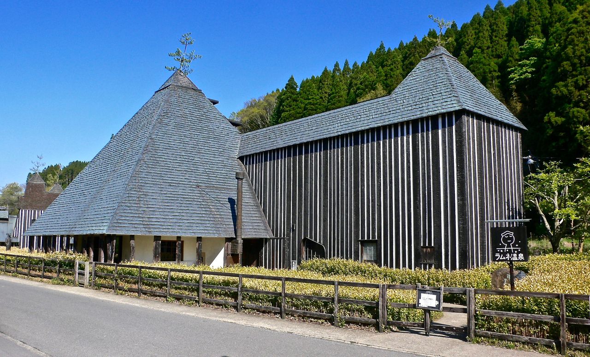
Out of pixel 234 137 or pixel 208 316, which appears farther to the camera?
pixel 234 137

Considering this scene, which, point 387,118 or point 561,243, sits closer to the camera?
point 387,118

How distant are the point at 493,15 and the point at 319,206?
40.9 metres

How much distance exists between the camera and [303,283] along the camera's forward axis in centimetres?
1295

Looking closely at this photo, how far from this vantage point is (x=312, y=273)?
16.6 m

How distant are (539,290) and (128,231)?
50.3ft

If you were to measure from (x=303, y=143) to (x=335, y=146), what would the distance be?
80.6 inches

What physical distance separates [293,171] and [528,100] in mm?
27798

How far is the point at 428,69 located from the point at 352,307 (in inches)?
485

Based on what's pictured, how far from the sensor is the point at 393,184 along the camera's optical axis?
60.1ft

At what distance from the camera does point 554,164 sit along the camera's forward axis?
96.0 feet

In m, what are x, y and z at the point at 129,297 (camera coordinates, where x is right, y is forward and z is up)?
(-5.37, 15.77, -3.87)

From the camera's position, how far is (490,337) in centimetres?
878

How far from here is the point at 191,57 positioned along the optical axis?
30266mm

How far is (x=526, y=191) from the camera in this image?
24344 millimetres

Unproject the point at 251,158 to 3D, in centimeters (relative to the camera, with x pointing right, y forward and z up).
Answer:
(-230, 2602, 106)

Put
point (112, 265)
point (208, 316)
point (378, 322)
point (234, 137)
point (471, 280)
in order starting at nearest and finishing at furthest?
point (378, 322) < point (208, 316) < point (471, 280) < point (112, 265) < point (234, 137)

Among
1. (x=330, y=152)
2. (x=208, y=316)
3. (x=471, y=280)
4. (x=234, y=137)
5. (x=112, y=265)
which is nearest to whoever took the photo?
(x=208, y=316)

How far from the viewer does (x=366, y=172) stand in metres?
19.5

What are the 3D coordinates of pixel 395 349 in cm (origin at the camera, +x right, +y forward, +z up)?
(176, 851, -300)

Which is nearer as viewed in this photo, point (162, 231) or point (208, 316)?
point (208, 316)

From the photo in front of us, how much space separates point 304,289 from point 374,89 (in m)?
41.8

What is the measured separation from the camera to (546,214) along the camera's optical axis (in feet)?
98.6
